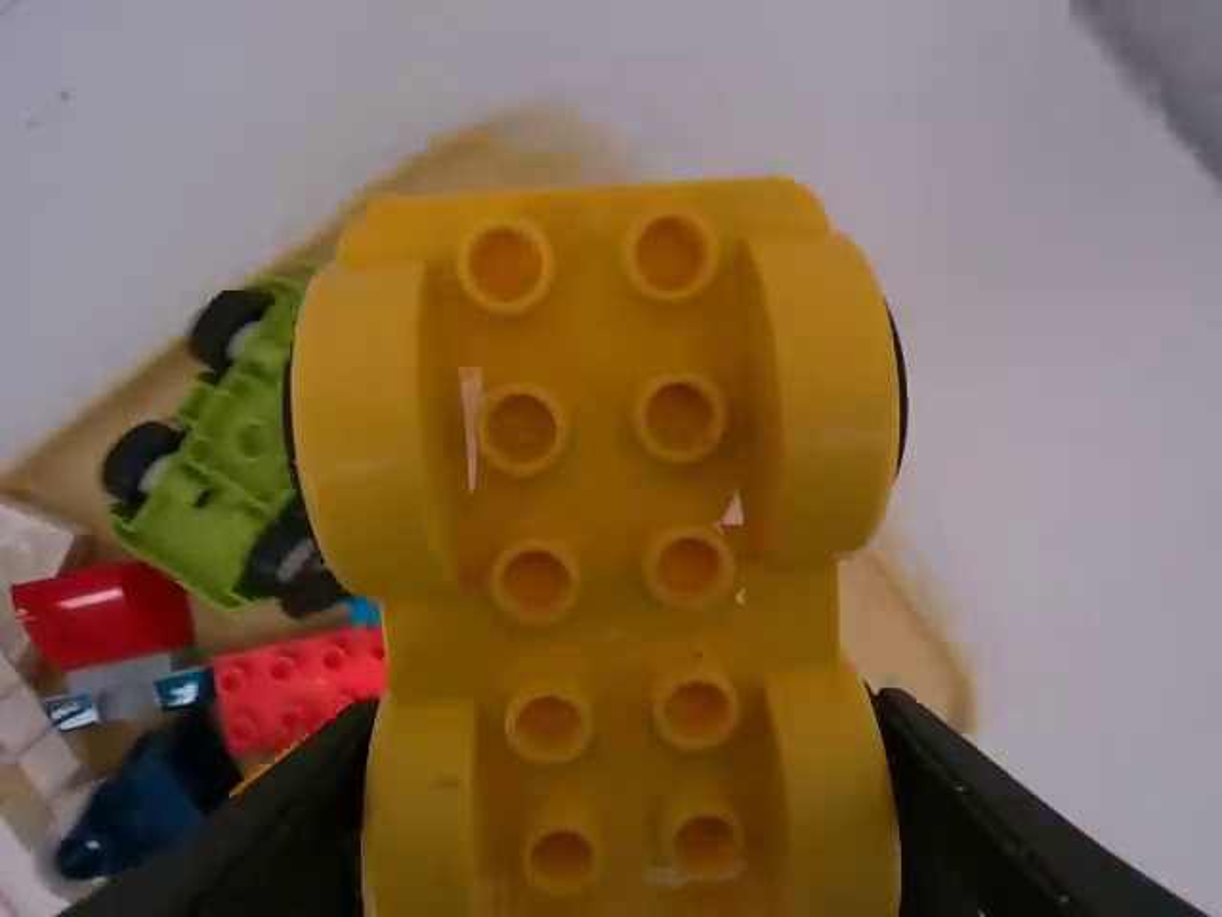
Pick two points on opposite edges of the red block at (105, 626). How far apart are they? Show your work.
Physical span ≈ 3.0 cm
Opposite edges: (92, 566), (113, 661)
Span in the image = √((113 - 92)² + (661 - 566)²) = 97 px
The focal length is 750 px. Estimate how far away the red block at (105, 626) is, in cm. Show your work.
Depth = focal length · physical span / span in the image = 750 · 3.0 / 97 = 23.2 cm
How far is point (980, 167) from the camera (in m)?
0.261
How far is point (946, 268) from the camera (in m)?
0.259
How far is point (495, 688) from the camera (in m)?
0.079
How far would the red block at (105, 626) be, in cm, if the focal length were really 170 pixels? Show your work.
Depth = focal length · physical span / span in the image = 170 · 3.0 / 97 = 5.3 cm
